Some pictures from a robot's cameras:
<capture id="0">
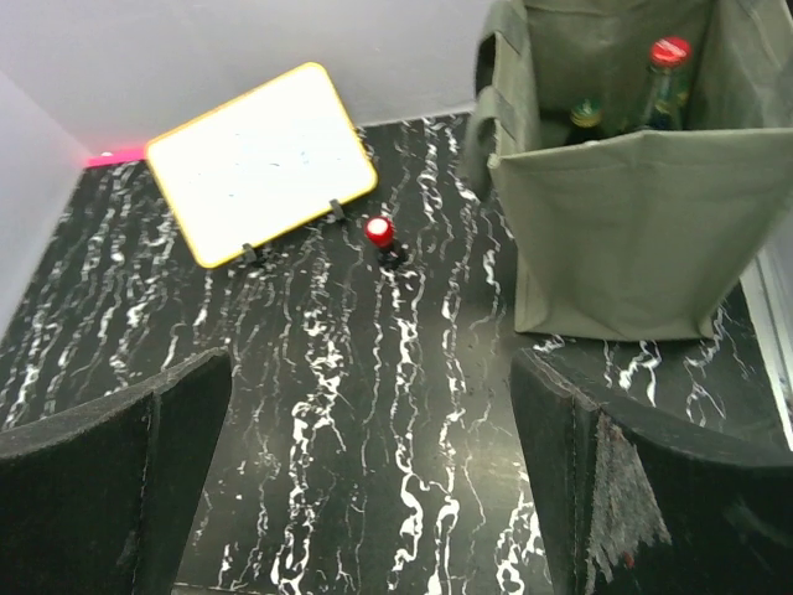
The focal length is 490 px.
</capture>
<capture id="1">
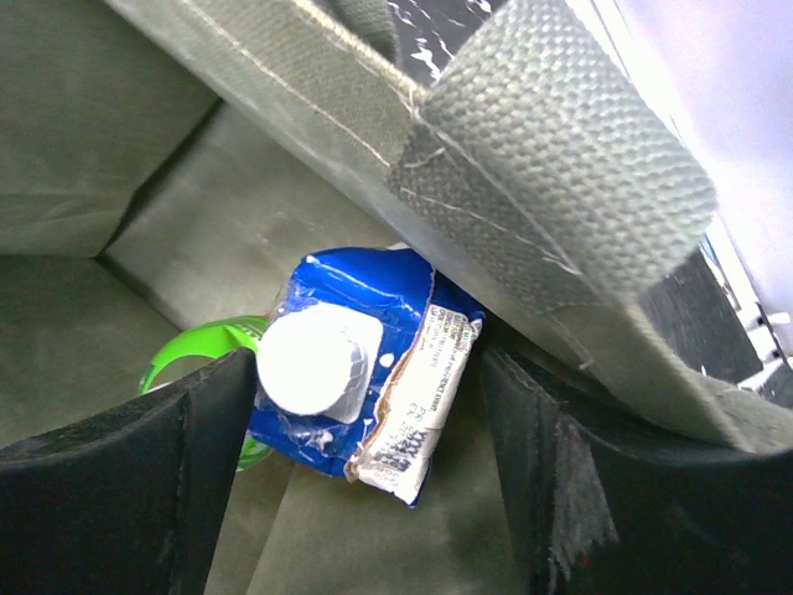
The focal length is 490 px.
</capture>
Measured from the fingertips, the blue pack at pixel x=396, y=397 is 1.7 centimeters away.
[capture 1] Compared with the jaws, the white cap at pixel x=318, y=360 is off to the left.
